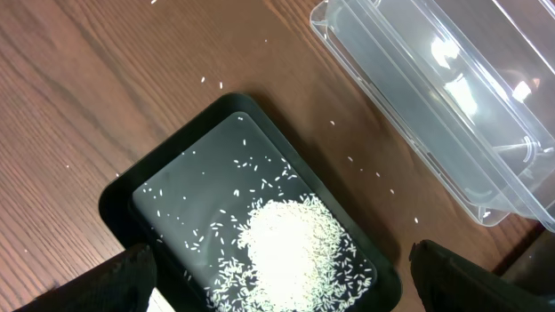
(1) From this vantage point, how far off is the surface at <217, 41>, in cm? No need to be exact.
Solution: 34
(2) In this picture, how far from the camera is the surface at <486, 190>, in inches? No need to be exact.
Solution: 11
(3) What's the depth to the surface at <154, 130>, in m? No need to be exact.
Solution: 0.33
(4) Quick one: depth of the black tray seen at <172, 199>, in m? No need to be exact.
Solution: 0.32
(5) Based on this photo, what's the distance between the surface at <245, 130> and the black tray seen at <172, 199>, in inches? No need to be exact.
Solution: 4
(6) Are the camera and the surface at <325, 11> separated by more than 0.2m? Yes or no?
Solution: yes
